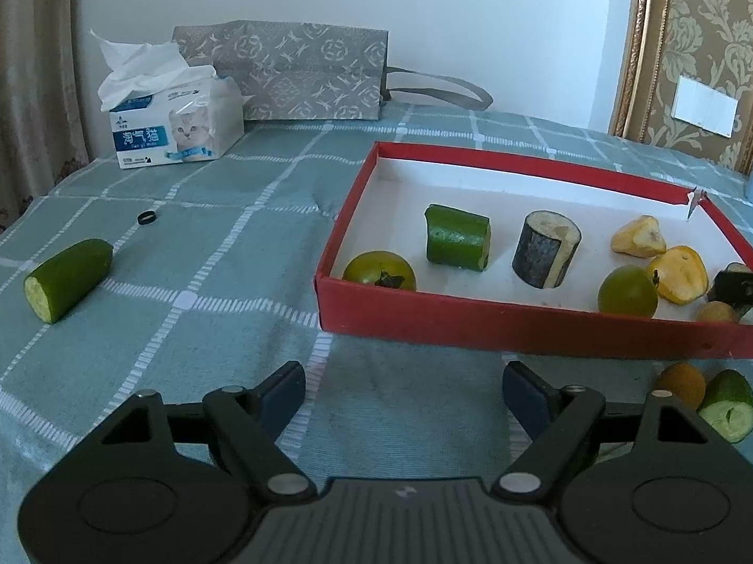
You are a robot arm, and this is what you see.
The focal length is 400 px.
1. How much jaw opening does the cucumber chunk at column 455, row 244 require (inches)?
roughly 1.4 in
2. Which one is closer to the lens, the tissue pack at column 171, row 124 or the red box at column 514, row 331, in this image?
the red box
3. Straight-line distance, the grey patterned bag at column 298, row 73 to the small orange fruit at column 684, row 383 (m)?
roughly 0.493 m
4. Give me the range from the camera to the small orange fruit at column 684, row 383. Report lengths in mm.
roughly 148 mm
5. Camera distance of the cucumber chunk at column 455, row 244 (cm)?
roughly 22.1 cm
